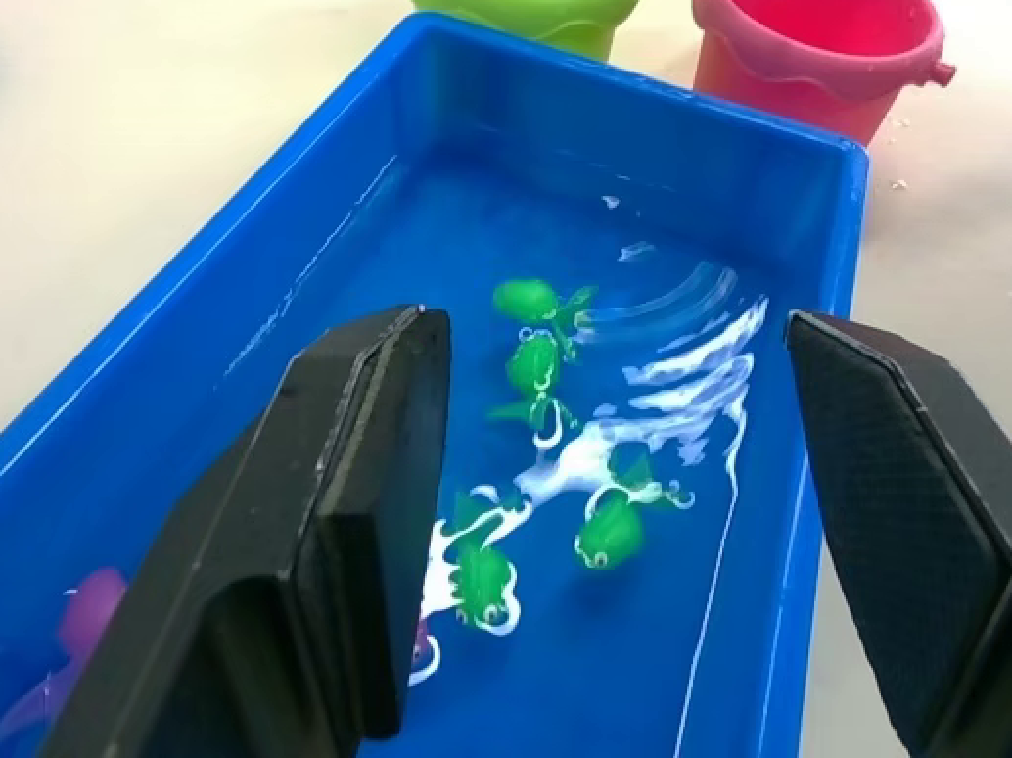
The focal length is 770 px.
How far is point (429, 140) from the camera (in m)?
0.331
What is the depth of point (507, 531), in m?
0.229
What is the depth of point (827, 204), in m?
0.285
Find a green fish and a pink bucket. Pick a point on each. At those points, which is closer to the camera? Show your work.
Green fish: pixel (484, 572), depth ~ 21.5 cm
Pink bucket: pixel (840, 2), depth ~ 37.1 cm
Compare the depths: 21.5 < 37.1
Closer: green fish
